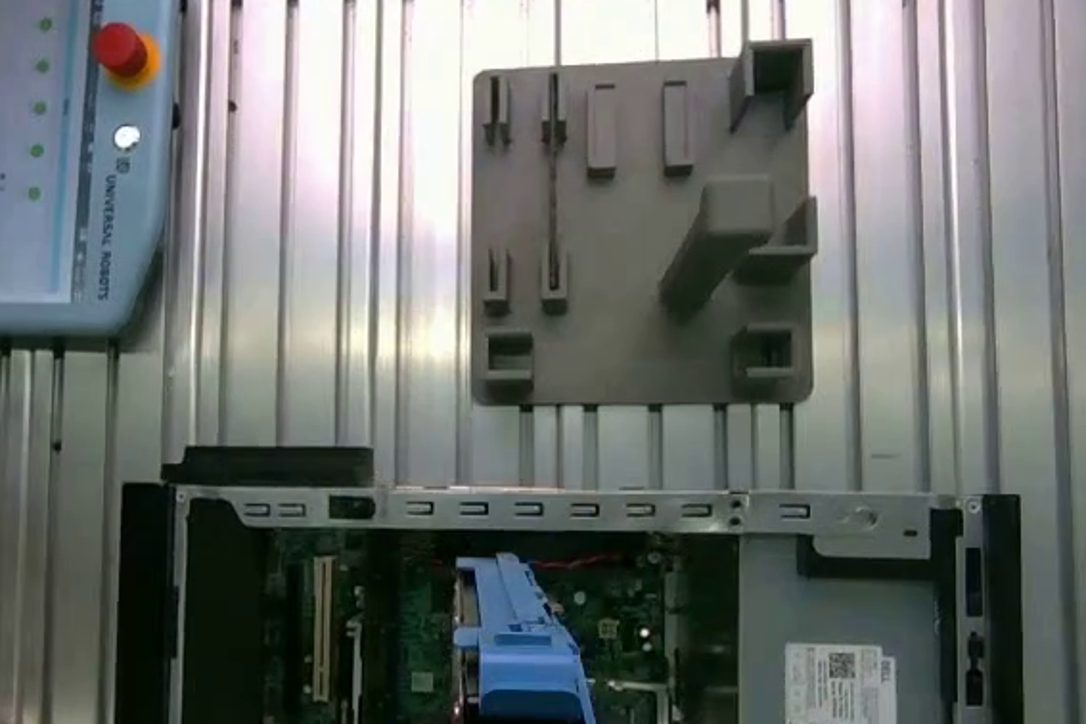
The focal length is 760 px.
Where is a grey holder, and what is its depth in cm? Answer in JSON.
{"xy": [646, 213], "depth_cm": 47.3}
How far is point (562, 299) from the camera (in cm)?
45.5
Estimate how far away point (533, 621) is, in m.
0.171
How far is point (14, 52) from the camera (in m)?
0.498
